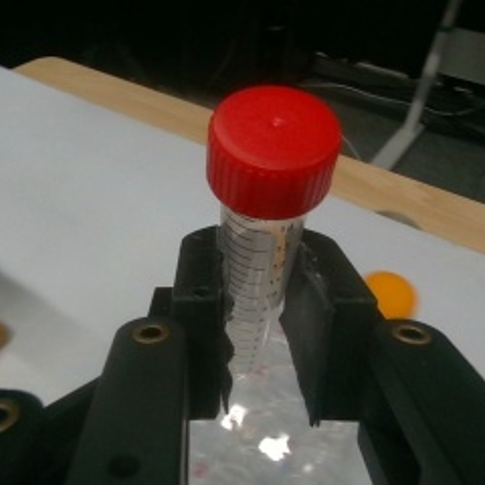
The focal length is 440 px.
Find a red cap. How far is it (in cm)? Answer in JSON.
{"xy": [273, 152], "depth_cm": 5.5}
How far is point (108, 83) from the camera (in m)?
0.586
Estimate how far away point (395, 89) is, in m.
1.886
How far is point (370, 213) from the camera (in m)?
0.372
